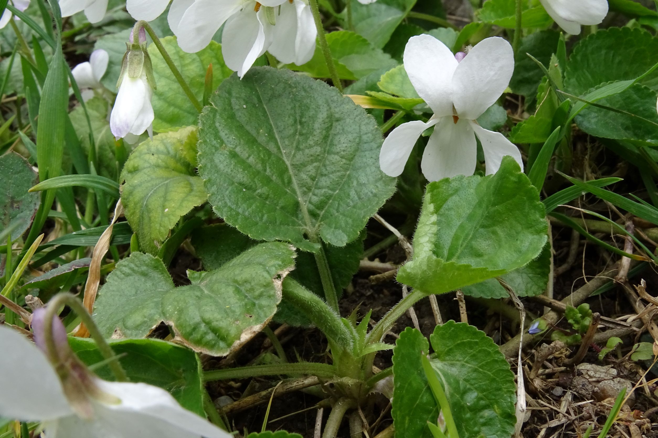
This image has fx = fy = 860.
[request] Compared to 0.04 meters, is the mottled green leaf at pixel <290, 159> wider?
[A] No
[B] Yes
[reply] [A] No
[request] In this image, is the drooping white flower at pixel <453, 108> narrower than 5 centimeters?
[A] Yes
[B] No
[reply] [A] Yes
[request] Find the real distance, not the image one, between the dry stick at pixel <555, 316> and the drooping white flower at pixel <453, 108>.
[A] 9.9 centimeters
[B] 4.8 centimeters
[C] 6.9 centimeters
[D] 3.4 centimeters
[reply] [D] 3.4 centimeters
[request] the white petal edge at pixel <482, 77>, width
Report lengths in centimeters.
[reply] 0.7 centimeters.
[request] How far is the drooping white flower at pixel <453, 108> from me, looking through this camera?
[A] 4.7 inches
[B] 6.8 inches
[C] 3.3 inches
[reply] [A] 4.7 inches
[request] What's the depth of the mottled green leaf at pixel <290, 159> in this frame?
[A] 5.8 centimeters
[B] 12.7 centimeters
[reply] [B] 12.7 centimeters
